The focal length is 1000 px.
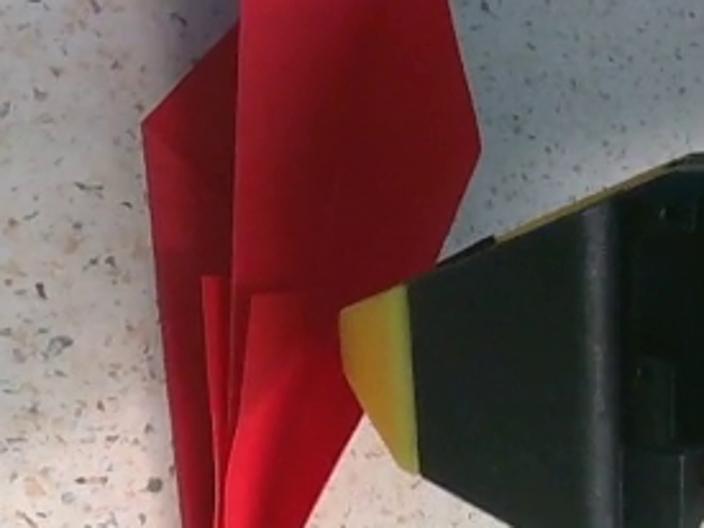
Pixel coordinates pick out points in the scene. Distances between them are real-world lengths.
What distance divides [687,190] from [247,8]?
0.352ft

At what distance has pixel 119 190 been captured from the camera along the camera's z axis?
0.222 meters

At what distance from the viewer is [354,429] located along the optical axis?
0.225 m

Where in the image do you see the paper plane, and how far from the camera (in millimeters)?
(308, 234), 238 millimeters

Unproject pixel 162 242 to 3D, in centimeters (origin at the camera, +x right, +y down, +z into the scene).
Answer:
(-4.3, -0.5, 22.5)

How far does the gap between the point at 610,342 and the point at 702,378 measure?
1.5cm

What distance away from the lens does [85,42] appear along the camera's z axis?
0.225 metres

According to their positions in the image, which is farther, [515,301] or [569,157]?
[569,157]

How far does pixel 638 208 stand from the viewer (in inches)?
6.24

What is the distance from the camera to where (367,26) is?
0.256 metres

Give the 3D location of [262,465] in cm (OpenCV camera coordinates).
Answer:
(-2.0, 4.5, 21.8)

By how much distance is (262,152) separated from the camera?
22.6 centimetres

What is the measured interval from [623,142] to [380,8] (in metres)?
0.122

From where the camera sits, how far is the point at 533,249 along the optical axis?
0.530 feet

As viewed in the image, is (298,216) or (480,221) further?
(480,221)

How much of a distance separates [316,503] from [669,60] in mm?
224

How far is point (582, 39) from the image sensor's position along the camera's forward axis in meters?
0.343

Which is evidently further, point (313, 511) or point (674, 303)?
point (313, 511)
